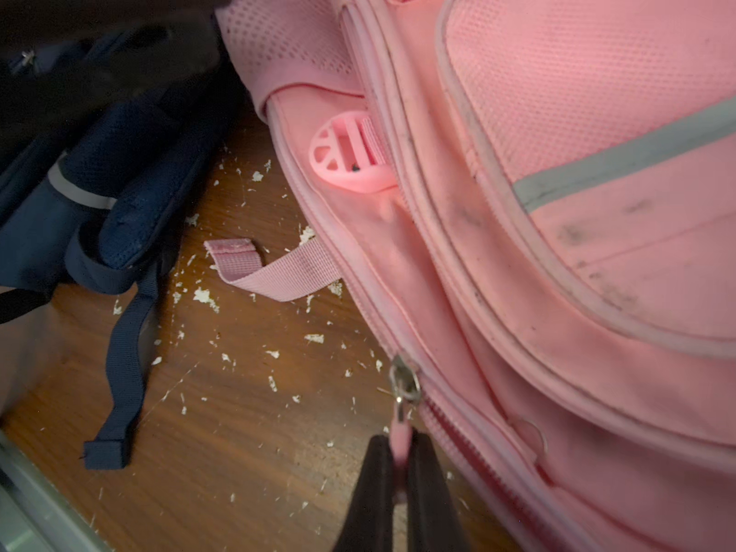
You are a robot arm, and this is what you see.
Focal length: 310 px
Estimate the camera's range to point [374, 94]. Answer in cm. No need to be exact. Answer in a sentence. The distance between the camera and point [374, 94] comes out to 12 cm.
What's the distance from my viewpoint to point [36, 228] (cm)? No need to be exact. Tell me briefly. From the lens, point [36, 228] is about 20 cm away.
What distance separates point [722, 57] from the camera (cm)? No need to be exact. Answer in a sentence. Relative to the camera, point [722, 57] sits at a depth of 8 cm.
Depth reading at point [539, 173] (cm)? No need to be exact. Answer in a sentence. The distance between the camera and point [539, 173] comes out to 9 cm.
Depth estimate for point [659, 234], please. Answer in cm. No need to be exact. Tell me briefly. The image puts point [659, 234] at a depth of 8 cm.
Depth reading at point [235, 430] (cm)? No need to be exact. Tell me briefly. The z-distance from the camera to point [235, 430] is 19 cm.
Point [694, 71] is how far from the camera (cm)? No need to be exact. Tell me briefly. The image puts point [694, 71] at a depth of 8 cm.
